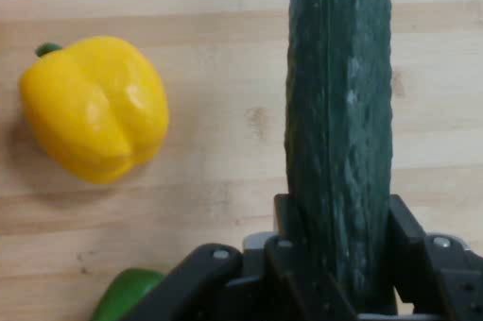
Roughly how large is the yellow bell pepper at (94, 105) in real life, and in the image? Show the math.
True size ≈ 8.0 cm
Edge pixels: (83, 40), (109, 182)
Size in the image = √((109 − 83)² + (182 − 40)²) = 144 px
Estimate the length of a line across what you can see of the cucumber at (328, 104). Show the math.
True size ≈ 2.9 cm
Edge pixels: (286, 105), (389, 104)
Size in the image = √((389 − 286)² + (105 − 104)²) = 103 px
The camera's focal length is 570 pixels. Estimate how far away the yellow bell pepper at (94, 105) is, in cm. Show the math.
Distance = focal length × true size / size in the image = 570 × 8.0 / 144 = 31.7 cm
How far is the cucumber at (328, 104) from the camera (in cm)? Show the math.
Distance = focal length × true size / size in the image = 570 × 2.9 / 103 = 16.0 cm
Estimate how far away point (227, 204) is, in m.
0.35
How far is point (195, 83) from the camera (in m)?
0.38
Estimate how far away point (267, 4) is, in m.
0.40
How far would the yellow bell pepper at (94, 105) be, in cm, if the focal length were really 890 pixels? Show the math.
Distance = focal length × true size / size in the image = 890 × 8.0 / 144 = 49.4 cm
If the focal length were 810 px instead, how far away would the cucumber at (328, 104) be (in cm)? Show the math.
Distance = focal length × true size / size in the image = 810 × 2.9 / 103 = 22.8 cm
